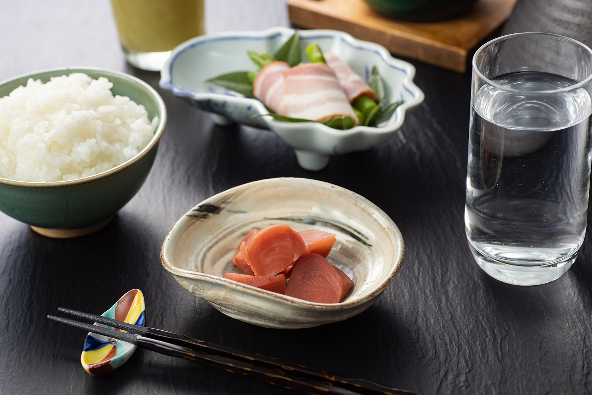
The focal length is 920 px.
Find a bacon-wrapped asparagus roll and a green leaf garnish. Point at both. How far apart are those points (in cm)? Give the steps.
Bacon-wrapped asparagus roll: pixel (315, 94), depth ≈ 56.2 cm
Green leaf garnish: pixel (235, 82), depth ≈ 61.9 cm
Gap across the image ≈ 5.4 cm
Depth gap = 61.9 - 56.2 = 5.7 cm
Distance = √(gap across the image² + depth gap²) = √(5.4² + 5.7²) = 7.9 cm
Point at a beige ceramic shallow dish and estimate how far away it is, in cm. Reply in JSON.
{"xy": [295, 210], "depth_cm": 50.6}
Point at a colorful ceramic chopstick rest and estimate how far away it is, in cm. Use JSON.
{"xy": [110, 347], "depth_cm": 45.7}
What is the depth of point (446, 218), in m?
0.535
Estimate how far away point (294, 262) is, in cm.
46.9
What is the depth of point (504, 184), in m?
0.459
